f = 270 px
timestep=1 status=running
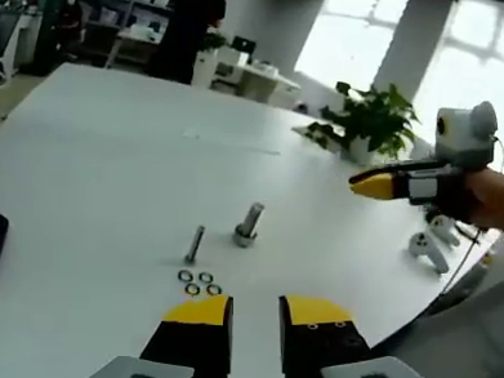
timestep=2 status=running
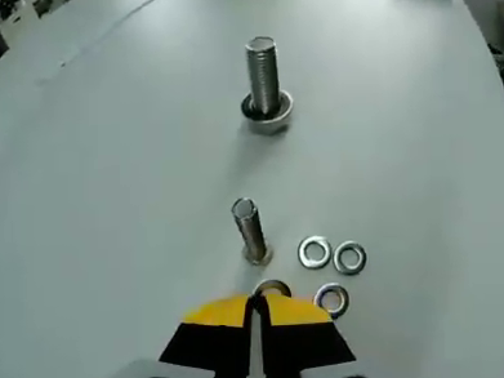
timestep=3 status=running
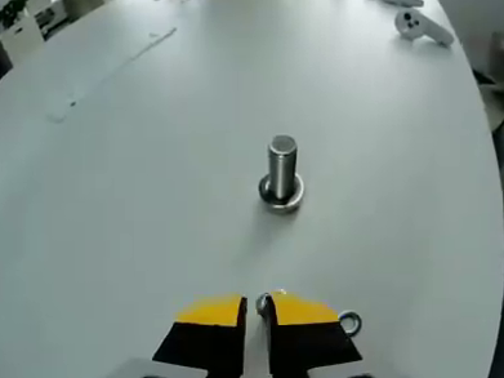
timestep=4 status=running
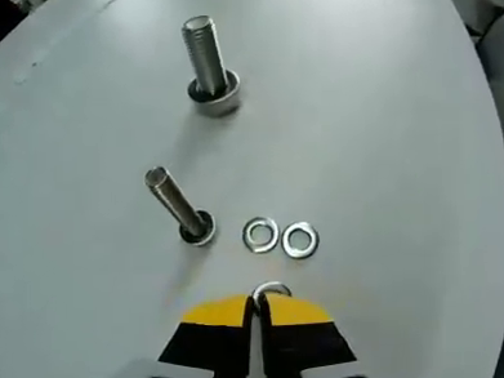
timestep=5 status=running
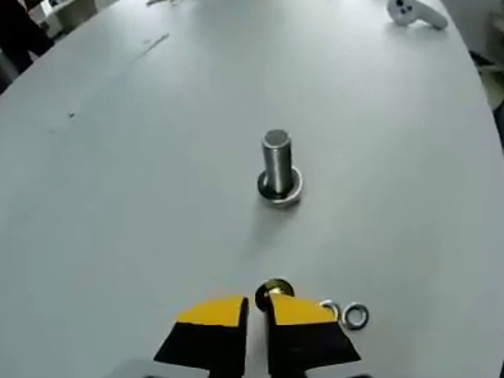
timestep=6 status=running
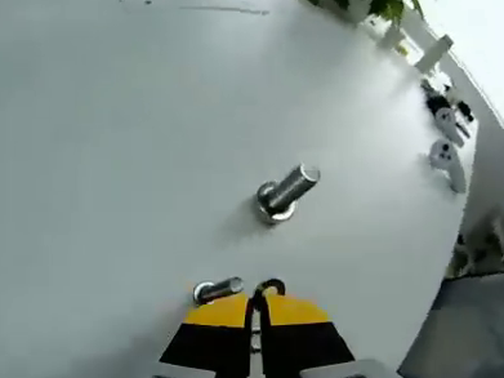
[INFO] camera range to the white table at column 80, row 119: 20 centimeters
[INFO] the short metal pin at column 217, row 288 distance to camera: 16 centimeters
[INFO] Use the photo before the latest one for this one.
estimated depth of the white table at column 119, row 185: 26 centimeters
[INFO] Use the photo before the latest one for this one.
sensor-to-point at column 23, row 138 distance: 37 centimeters
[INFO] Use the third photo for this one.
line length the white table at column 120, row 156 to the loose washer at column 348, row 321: 27 centimeters
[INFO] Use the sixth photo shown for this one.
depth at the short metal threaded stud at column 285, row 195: 21 centimeters
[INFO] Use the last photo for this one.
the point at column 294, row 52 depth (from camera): 43 centimeters
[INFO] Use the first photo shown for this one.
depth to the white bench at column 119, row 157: 47 centimeters
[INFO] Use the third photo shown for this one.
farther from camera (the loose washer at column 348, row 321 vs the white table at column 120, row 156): the white table
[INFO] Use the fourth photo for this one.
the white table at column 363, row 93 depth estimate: 18 centimeters
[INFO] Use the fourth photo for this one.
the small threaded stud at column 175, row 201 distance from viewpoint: 11 centimeters
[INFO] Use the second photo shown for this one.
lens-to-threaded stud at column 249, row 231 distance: 11 centimeters
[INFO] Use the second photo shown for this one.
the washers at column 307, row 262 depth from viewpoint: 15 centimeters
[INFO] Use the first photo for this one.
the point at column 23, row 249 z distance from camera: 23 centimeters
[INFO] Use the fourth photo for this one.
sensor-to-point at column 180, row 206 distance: 11 centimeters
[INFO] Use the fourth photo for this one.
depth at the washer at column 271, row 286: 13 centimeters
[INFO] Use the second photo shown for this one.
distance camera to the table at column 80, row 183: 19 centimeters
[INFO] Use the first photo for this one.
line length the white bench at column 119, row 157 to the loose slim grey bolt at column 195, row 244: 27 centimeters
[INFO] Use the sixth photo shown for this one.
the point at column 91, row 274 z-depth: 16 centimeters
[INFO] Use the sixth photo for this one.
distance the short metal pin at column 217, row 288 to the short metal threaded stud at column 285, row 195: 9 centimeters
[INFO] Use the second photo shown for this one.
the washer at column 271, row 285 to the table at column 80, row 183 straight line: 17 centimeters
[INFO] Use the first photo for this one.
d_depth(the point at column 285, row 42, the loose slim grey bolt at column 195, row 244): 430 centimeters
